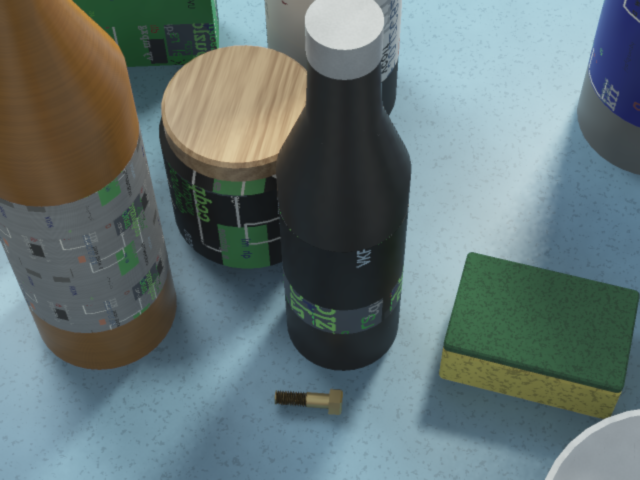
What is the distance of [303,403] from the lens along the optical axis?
622mm

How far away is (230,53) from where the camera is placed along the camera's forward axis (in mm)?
635

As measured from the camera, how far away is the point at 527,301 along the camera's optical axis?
24.34 inches

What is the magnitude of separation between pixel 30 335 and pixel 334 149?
238 mm

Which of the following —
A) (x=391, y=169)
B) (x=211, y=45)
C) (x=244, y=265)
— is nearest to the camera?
(x=391, y=169)

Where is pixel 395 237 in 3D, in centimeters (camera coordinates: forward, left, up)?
(55.4, -3.4, 0.1)

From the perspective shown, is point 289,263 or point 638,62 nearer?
point 289,263

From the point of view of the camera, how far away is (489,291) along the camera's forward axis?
0.622m

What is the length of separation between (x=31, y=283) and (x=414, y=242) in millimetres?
216

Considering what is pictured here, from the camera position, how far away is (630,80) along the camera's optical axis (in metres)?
0.653

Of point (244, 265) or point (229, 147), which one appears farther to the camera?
point (244, 265)

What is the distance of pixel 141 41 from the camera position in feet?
2.417

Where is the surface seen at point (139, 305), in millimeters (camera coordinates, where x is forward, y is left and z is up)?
(607, 90, -32)

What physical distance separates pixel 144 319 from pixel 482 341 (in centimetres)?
17.0

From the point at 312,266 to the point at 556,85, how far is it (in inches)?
10.16

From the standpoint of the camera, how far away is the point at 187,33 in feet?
2.403

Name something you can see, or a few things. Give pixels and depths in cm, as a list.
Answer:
- bottle [343, 195]: 51.6 cm
- bolt [312, 400]: 62.0 cm

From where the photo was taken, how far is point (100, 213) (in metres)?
0.533
